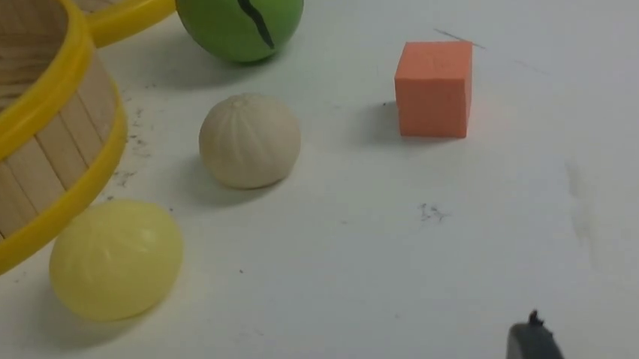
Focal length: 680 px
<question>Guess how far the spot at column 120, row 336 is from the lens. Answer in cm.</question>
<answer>~29.2 centimeters</answer>
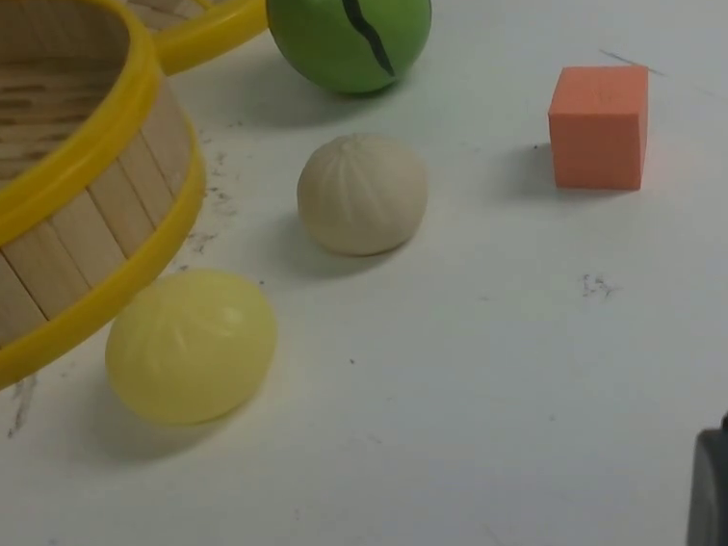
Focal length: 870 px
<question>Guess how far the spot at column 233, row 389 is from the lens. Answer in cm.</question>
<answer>~29.4 centimeters</answer>
